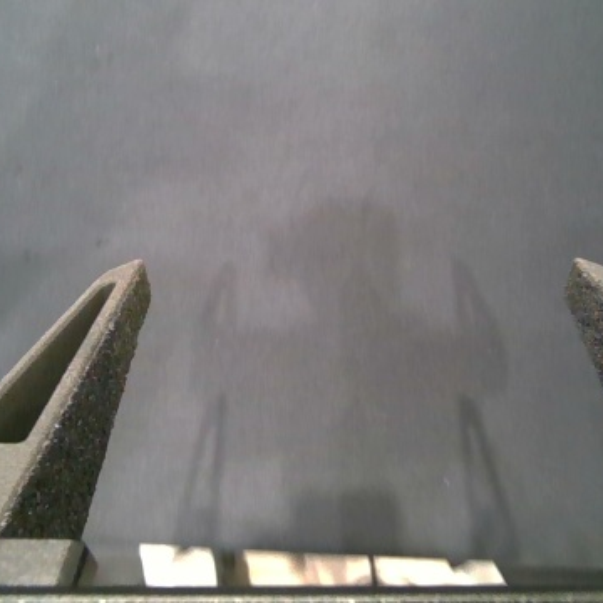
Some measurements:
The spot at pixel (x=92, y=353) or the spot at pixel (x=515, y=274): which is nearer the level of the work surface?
It's the spot at pixel (x=515, y=274).
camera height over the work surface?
It's 22.4 cm up.
